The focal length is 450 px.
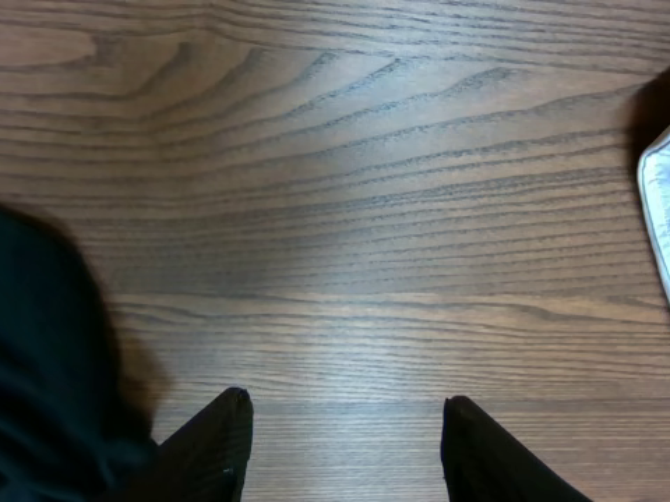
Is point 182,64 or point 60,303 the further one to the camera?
point 60,303

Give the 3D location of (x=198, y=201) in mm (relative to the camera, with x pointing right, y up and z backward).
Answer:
(-66, 24, -223)

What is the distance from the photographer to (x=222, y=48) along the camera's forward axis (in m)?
0.200

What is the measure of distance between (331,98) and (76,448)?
222mm

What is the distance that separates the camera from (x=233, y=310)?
0.804ft

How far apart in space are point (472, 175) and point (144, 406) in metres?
0.223

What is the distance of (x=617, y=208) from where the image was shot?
23.9cm

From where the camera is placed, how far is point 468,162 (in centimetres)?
22.5

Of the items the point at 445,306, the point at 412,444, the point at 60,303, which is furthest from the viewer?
the point at 412,444

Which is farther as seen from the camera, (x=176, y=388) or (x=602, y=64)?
(x=176, y=388)

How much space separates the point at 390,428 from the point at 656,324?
17.6 centimetres

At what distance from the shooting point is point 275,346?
0.837 ft

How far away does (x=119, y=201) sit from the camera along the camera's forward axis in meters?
0.221

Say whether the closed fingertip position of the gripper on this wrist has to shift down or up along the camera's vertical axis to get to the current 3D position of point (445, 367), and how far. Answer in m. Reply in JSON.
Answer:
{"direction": "down", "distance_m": 0.036}

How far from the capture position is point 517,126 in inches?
8.67

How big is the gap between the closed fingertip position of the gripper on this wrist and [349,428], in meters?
0.200

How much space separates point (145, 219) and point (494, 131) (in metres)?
0.177

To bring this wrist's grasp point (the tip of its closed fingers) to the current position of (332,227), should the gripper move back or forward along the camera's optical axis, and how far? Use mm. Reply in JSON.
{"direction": "forward", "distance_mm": 137}

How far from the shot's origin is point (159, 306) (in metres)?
0.242

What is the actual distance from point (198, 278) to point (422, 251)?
0.118 meters

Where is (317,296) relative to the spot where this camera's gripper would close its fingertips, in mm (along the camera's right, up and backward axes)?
(-12, 10, -151)

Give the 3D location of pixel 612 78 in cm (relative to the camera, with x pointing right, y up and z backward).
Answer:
(13.5, 8.4, -21.5)

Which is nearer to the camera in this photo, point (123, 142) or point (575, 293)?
point (123, 142)

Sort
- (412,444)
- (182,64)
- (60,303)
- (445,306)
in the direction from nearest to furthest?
(182,64)
(60,303)
(445,306)
(412,444)

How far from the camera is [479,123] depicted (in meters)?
0.219

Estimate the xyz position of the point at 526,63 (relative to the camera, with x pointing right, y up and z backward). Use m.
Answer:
(0.091, 0.089, -0.210)

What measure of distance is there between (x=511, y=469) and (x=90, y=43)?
0.221 metres
